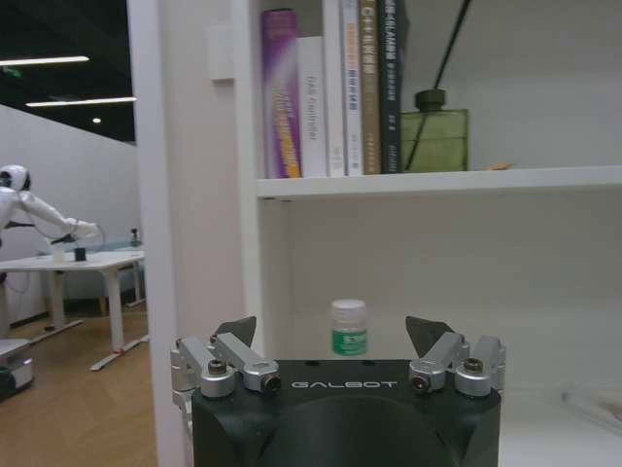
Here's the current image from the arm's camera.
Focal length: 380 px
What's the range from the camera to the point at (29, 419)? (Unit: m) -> 1.957 m
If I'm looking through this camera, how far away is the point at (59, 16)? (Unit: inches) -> 172.1 in
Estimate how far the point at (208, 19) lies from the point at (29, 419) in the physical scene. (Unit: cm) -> 225.3 cm
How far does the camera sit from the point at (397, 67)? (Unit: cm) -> 42.9 cm
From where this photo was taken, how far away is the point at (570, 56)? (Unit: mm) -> 582 mm
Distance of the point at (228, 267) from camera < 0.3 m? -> no
